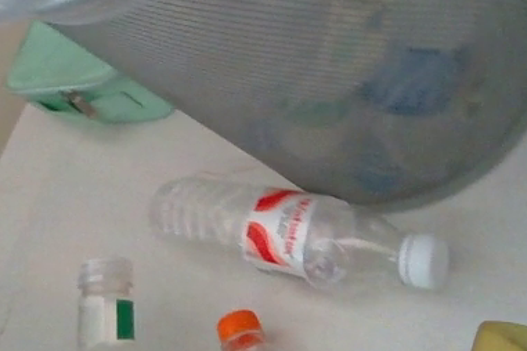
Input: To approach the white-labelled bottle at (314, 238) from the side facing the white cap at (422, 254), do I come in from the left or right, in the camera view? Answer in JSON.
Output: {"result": "right"}
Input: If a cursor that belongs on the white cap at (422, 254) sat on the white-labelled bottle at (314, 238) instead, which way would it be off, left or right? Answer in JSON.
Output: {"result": "left"}
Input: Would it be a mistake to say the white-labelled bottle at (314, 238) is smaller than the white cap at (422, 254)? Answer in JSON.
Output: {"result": "yes"}
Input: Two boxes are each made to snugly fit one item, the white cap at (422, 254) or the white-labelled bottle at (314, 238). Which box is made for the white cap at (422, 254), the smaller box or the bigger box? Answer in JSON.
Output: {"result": "the smaller box"}
